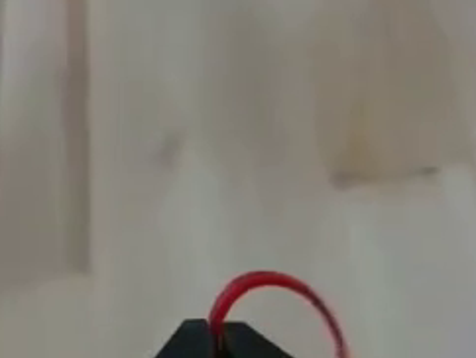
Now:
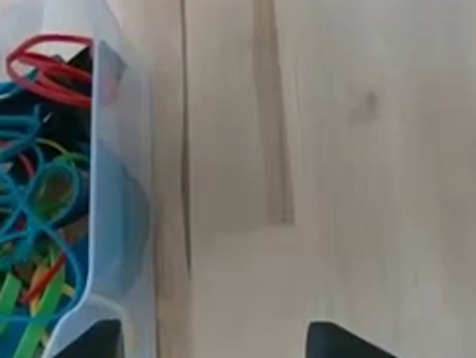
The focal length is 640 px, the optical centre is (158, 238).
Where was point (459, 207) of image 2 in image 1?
[249, 256]
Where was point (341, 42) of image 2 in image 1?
[148, 81]
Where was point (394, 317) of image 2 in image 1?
out of view
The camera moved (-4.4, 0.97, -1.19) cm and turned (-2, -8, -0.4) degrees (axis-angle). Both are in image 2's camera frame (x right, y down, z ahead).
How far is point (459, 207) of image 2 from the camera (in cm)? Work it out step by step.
Match in image 1: (249, 256)
Lens distortion: small
Corrected for the turn = (249, 256) rotated by (2, 8, 0.4) degrees = (343, 235)
Disparity in x = 343 - 459 = -116 px
Pixels from centre = 343 - 158 = 185 px
Depth = (focal length * move right - pixels from centre * move ahead) / disparity = (640 * (-4.4) - 185 * (-1.19)) / (-116) = (-2816 - (-220.15)) / (-116) = -2595.85 / (-116) = 22.4 cm
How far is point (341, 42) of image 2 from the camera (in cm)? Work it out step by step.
Match in image 1: (148, 81)
Lens distortion: small
Corrected for the turn = (148, 81) rotated by (2, 8, 0.4) degrees = (239, 56)
Disparity in x = 239 - 341 = -102 px
Pixels from centre = 239 - 158 = 81 px
Depth = (focal length * move right - pixels from centre * move ahead) / disparity = (640 * (-4.4) - 81 * (-1.19)) / (-102) = (-2816 - (-96.39)) / (-102) = -2719.61 / (-102) = 26.7 cm
